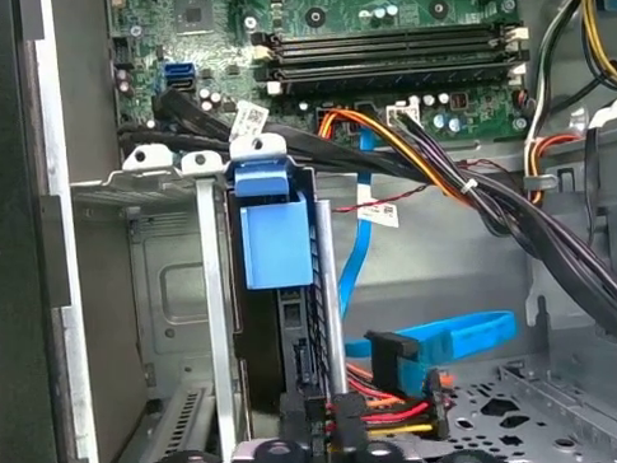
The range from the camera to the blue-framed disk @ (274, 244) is 15.6 cm.
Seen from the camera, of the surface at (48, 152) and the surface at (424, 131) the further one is the surface at (424, 131).
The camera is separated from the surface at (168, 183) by 18.7 cm.
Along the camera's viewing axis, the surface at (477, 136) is 30.8 cm out.
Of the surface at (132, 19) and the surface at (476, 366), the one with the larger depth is the surface at (476, 366).
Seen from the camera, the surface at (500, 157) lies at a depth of 31.5 cm.
